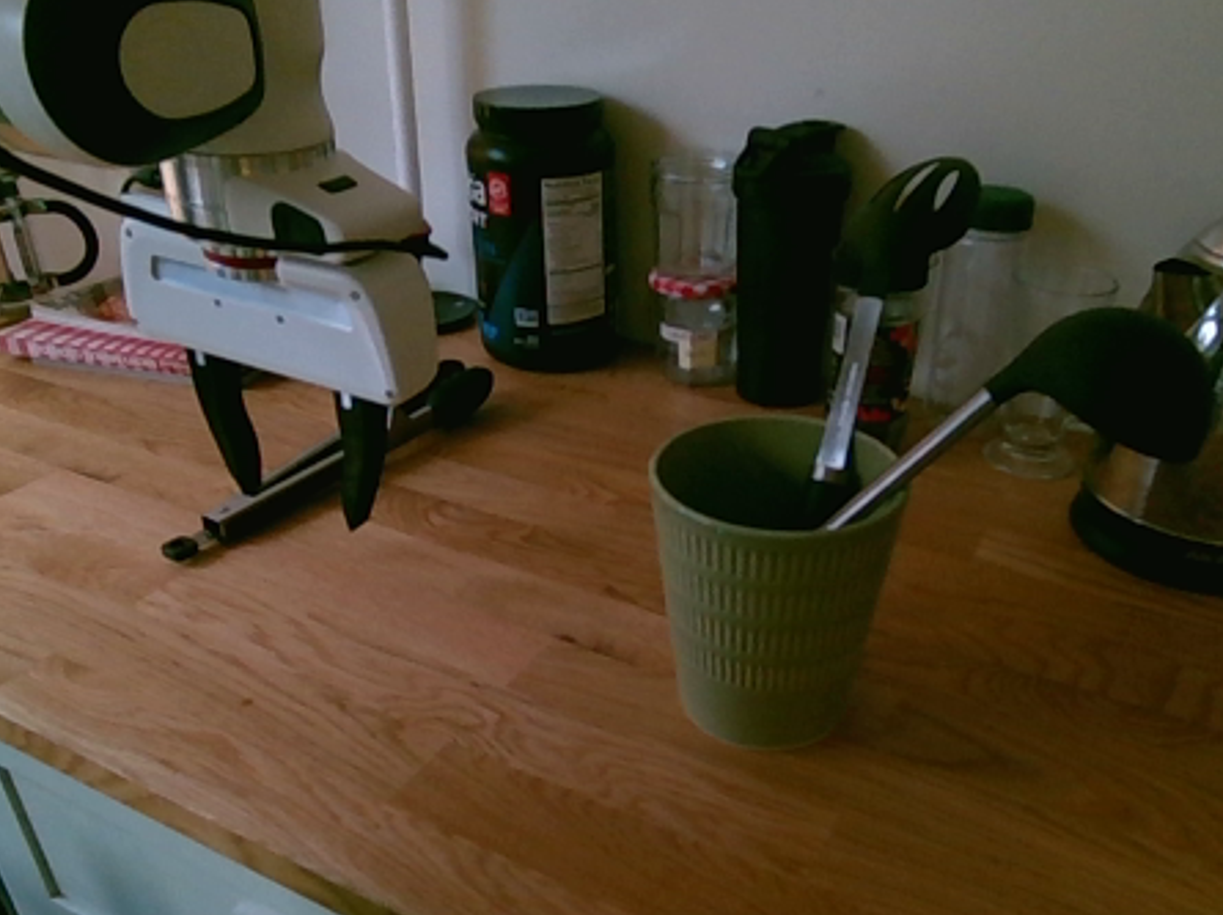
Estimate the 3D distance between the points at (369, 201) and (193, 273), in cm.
12.7
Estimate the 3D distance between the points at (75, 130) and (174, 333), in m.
0.203
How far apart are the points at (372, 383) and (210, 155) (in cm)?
13.1
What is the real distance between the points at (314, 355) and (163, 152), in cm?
14.0
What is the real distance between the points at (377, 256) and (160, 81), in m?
0.133
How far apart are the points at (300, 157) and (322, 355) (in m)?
0.100
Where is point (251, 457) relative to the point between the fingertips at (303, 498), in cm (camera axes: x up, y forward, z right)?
2.6, 0.7, -3.5
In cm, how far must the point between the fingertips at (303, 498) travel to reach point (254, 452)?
4.5
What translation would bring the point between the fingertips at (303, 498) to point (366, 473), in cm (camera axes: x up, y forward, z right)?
1.3, -3.5, 4.8
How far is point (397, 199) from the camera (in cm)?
55.3
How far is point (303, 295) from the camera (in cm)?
56.6
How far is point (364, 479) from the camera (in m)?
0.632
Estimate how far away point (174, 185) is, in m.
0.534
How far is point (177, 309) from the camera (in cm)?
61.2
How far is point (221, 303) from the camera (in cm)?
59.4
